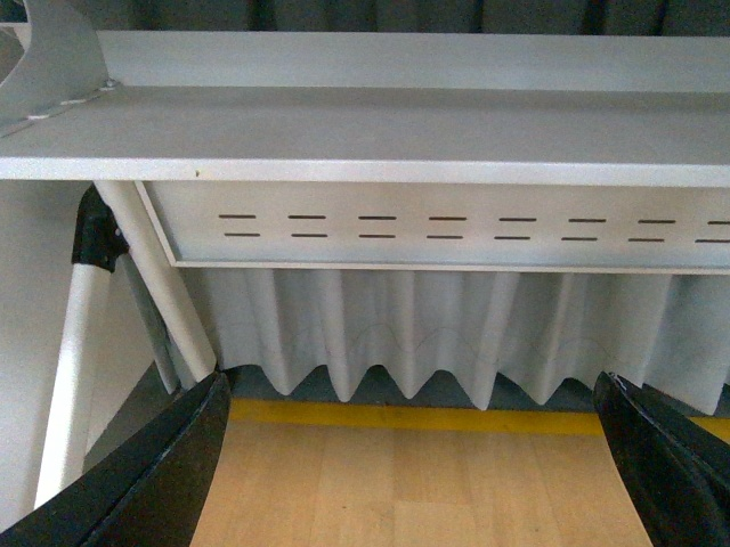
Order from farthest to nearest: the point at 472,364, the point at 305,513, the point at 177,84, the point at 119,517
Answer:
the point at 472,364 → the point at 305,513 → the point at 177,84 → the point at 119,517

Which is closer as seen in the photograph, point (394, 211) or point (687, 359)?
point (394, 211)

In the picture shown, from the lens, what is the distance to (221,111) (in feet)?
1.615

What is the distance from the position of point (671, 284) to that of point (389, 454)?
516 millimetres

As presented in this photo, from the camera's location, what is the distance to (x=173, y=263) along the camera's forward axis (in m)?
0.581

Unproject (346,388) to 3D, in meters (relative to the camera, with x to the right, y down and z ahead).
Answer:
(-0.032, 0.186, 0.784)

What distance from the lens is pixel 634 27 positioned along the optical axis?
516 mm

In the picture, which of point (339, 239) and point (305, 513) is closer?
point (339, 239)

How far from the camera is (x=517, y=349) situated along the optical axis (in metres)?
0.794

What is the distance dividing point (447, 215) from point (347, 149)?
7.40 inches

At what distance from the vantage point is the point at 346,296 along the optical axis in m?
0.701

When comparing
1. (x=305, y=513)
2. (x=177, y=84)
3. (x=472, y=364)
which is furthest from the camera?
(x=472, y=364)

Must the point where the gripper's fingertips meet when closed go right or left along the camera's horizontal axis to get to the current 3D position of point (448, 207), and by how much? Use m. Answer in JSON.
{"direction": "right", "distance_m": 0.093}

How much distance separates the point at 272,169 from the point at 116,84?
262 mm

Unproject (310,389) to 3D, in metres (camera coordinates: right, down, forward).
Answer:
(-0.101, 0.205, 0.855)

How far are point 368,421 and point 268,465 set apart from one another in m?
0.185

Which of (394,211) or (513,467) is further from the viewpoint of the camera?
(513,467)

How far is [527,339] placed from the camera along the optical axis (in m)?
0.776

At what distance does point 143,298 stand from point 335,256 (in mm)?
314

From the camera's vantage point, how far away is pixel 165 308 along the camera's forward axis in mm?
625

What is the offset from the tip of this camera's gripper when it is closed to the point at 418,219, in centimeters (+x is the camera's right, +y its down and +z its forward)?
(5.7, -9.6, 45.9)

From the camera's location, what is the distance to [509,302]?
68.1cm

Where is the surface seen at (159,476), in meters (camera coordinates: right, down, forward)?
(-0.033, 0.031, 0.072)

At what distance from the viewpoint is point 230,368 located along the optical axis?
85.7cm

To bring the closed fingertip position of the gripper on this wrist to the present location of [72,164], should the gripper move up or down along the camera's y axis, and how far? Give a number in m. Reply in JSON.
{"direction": "up", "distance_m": 0.120}

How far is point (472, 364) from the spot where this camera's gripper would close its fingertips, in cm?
69.4

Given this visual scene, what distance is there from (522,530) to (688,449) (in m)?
0.679
